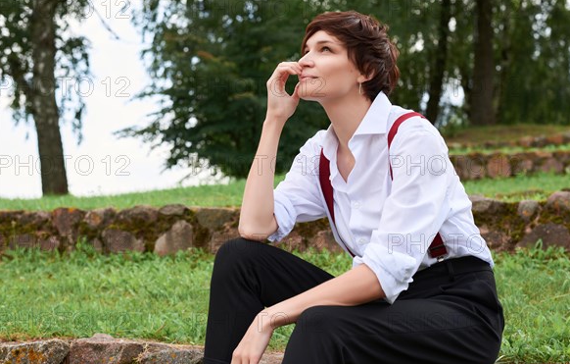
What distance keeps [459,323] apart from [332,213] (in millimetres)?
695

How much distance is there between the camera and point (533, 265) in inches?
223

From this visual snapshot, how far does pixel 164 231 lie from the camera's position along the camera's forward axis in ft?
22.6

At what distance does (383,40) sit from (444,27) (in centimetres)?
1365

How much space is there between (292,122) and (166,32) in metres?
2.94

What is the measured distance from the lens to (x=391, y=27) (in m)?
13.6

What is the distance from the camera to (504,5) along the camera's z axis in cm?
1630

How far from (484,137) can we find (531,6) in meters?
4.86

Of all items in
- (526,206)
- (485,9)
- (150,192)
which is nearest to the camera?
(526,206)

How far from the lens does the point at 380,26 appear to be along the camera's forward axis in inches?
108

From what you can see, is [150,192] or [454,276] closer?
[454,276]

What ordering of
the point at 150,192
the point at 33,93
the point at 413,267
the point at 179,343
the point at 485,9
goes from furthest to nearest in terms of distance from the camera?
the point at 485,9
the point at 33,93
the point at 150,192
the point at 179,343
the point at 413,267

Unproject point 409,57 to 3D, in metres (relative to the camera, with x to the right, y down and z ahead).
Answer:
(2.69, -2.68, 15.67)

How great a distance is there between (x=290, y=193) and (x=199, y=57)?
10.2 metres

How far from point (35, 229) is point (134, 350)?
4.45 m

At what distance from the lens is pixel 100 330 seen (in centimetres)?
410

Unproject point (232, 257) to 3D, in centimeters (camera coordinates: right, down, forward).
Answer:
(-19, 27, 264)

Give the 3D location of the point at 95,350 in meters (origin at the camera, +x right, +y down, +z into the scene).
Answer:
(-0.90, 0.80, 3.47)

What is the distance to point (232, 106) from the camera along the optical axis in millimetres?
12467

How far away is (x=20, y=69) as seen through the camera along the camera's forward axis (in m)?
13.4

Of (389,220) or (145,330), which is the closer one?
(389,220)

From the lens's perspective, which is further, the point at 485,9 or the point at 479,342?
the point at 485,9

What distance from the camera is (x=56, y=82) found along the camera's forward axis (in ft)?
41.1
